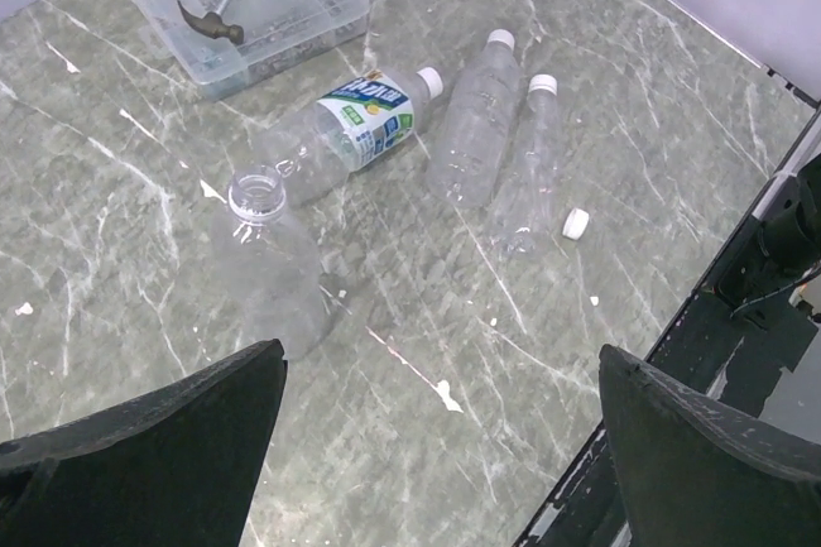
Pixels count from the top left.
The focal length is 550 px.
Mirror this picture across its vertical midline: is the small round cap at <576, 221> now right or left of centre?
Left.
If the small round cap at <576, 221> were pushed directly toward the centre of the photo, which way would it move in the image, right or left?
Left.
